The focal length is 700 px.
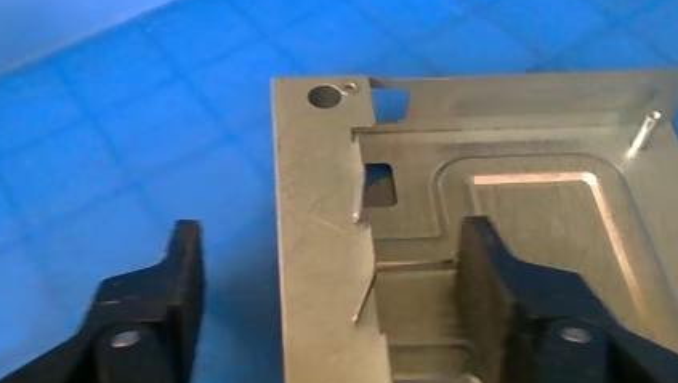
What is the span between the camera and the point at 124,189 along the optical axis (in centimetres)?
22.0

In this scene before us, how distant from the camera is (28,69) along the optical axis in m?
0.258

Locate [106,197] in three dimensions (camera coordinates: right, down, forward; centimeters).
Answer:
(-7.5, 0.2, 21.8)

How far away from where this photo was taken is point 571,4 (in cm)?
28.8

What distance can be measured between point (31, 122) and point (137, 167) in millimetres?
47

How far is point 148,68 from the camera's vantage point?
260mm

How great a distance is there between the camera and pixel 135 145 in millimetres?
235

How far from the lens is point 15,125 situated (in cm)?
24.0

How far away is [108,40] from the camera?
0.269m

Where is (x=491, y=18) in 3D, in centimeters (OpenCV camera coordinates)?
(5.9, -6.8, 28.2)

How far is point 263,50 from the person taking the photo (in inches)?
10.53

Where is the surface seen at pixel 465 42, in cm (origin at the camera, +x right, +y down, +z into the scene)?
(4.7, -5.6, 27.3)

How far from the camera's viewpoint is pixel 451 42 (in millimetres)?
273
